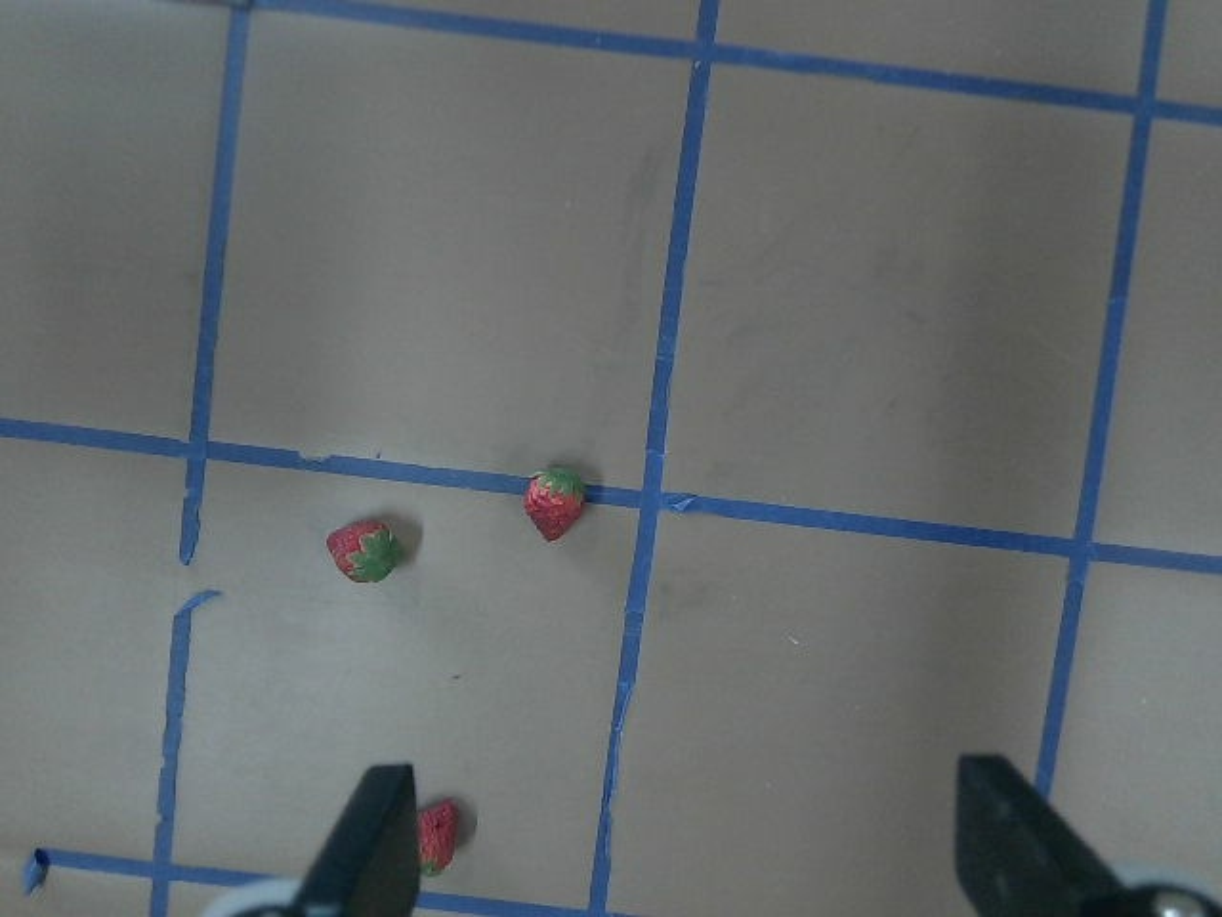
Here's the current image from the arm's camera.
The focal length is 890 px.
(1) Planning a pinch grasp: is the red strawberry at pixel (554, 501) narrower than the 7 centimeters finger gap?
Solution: Yes
